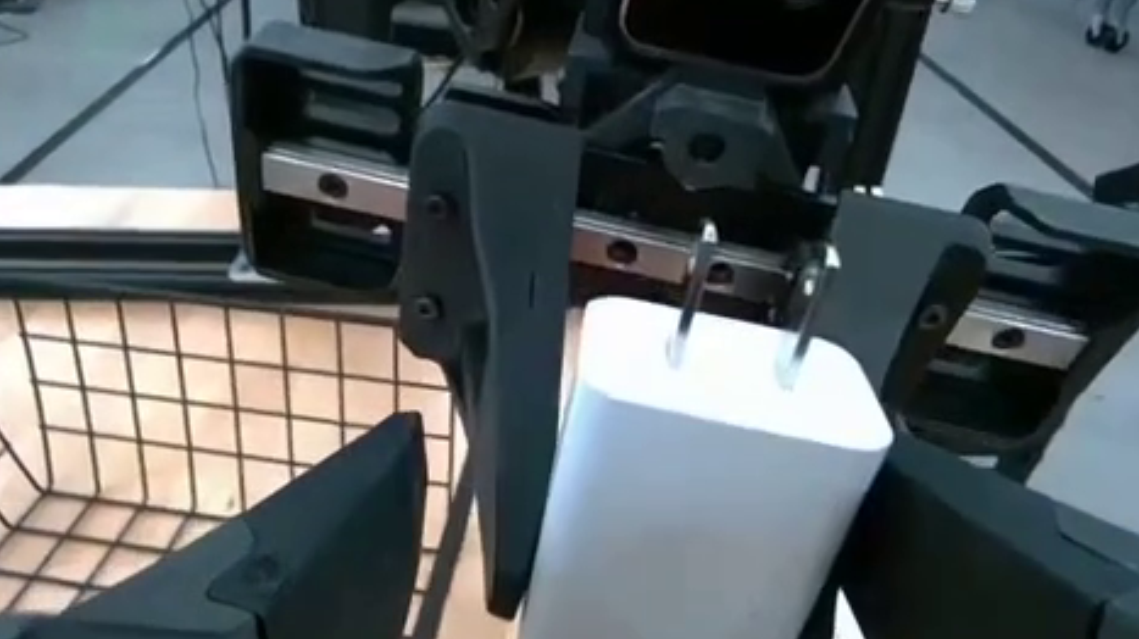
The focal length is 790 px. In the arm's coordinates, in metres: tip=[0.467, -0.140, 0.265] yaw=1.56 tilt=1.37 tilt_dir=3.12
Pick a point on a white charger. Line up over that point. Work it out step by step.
White charger: at (706, 491)
Spot straight below the gripper: (608, 434)
Error right in the image: about 0.007 m
Error up in the image: about -0.021 m
Image right, in the arm's axes = (cos(yaw), sin(yaw)) = (cos(1.56), sin(1.56)) = (0.011, 1.000)
Image up, in the arm's axes = (-sin(yaw), cos(yaw)) = (-1.000, 0.011)
Move = error right * image right + error up * image up = 0.007 * (0.011, 1.000) + (-0.021) * (-1.000, 0.011) = (0.021, 0.007) m
New position = tip + move = (0.467, -0.140) + (0.021, 0.007) = (0.488, -0.133) m
Length of the move = sqrt(0.021^2 + 0.007^2) = 0.022 m
Lined up before moving (within 0.02 m)? 0.022 >= 0.02, so no
